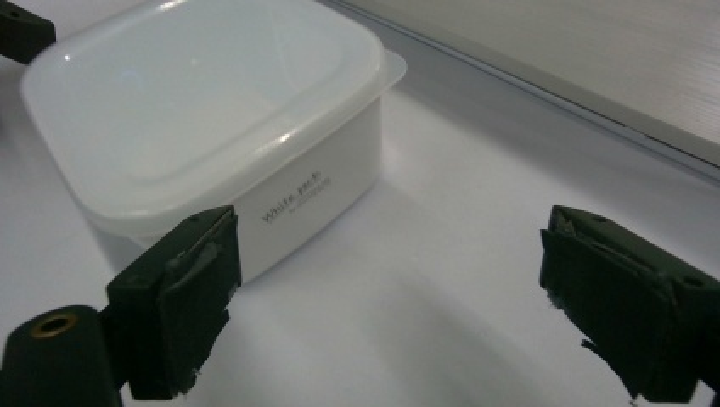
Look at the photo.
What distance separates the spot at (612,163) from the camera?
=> Approximately 172mm.
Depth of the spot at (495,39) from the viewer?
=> Roughly 208mm.
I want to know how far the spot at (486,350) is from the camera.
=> Close to 133mm.
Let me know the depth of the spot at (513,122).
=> I'd say 193mm.
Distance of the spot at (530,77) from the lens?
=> The depth is 194mm.
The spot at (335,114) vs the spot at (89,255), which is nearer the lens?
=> The spot at (335,114) is the nearer one.
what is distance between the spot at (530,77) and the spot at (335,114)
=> Close to 126mm.
